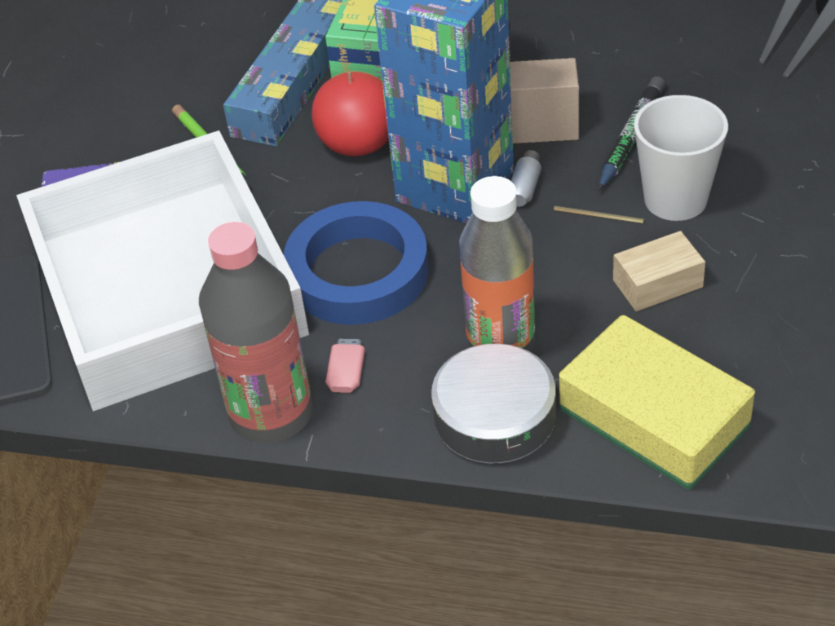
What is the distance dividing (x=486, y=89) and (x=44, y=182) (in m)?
0.394

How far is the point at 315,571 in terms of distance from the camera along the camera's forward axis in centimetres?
190.8

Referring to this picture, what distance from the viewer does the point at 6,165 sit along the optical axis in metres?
1.292

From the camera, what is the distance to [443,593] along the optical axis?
1872mm

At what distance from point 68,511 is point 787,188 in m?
1.086

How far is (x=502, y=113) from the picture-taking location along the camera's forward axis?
1177mm

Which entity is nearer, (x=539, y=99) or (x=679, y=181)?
(x=679, y=181)

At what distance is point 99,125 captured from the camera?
4.331 feet

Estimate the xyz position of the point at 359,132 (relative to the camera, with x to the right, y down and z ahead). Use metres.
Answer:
(-0.047, -0.145, 1.225)

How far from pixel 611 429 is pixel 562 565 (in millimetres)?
887

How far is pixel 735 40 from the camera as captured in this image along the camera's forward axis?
52.57 inches

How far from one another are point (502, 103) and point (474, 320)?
0.640 feet

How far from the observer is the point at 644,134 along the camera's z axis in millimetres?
1174

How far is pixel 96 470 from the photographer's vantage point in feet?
6.570

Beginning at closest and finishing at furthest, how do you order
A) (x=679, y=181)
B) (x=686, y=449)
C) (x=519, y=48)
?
(x=686, y=449) < (x=679, y=181) < (x=519, y=48)

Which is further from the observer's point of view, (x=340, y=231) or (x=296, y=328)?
(x=340, y=231)

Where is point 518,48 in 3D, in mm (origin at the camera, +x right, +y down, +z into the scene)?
(89, -235, 1350)

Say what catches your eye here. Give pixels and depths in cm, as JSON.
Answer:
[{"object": "plug", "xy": [345, 365], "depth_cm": 109.8}]
